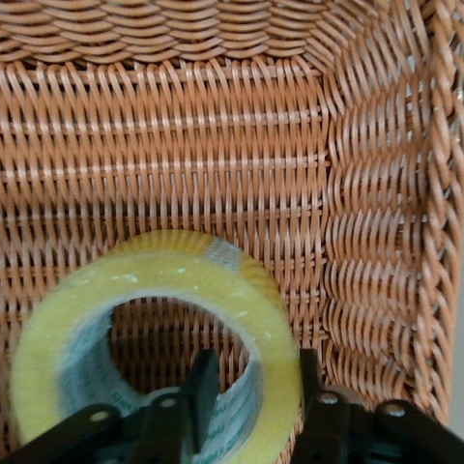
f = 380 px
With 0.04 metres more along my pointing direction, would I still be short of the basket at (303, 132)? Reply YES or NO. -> NO.
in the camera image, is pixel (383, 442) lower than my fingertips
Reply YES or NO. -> YES.
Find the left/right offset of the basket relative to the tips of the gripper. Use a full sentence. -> To line the gripper up with the basket, it needs to move 0.022 metres to the right.
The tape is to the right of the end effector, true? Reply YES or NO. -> NO.
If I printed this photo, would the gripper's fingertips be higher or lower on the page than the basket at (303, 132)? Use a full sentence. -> In the photo, the gripper's fingertips appear lower than the basket at (303, 132).
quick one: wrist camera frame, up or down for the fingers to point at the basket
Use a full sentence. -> Pointing the TCP at the basket means moving it in the image up.
